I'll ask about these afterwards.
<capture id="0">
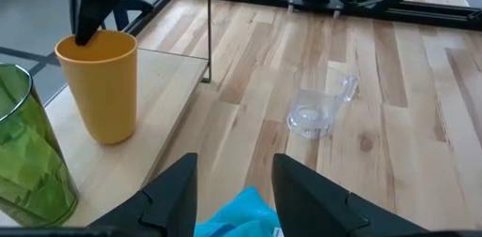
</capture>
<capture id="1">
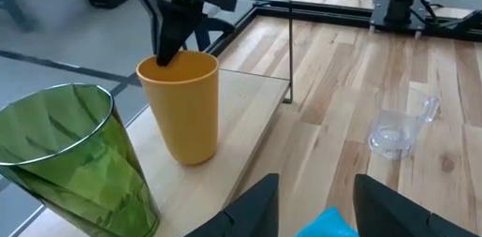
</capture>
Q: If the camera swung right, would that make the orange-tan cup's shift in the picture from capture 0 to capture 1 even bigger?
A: No.
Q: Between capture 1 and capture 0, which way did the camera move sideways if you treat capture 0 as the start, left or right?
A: Left.
